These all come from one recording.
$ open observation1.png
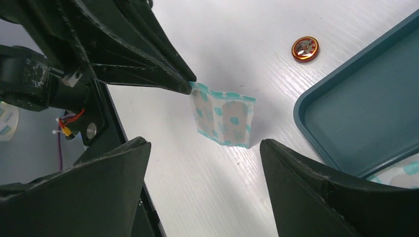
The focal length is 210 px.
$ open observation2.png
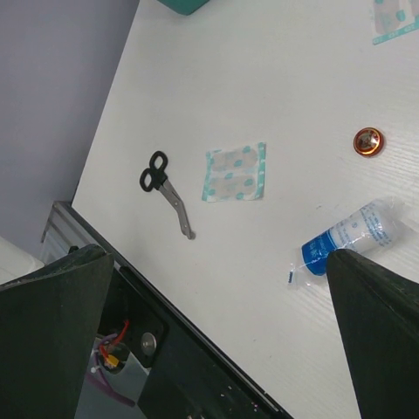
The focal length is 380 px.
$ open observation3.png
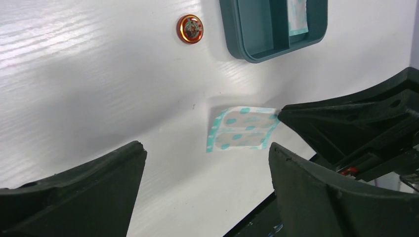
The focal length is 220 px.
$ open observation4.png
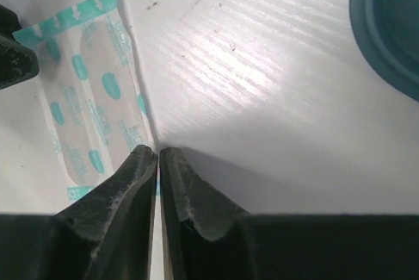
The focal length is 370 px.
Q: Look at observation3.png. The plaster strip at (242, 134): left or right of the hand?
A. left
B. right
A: B.
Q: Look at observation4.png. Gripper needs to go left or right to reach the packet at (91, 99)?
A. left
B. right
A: A.
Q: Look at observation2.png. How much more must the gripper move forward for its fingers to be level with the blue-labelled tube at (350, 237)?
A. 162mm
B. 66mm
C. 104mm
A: C.
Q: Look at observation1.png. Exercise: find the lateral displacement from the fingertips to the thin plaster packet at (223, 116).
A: 16mm to the right.
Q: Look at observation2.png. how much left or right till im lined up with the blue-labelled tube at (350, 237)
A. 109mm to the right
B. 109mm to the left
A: A.
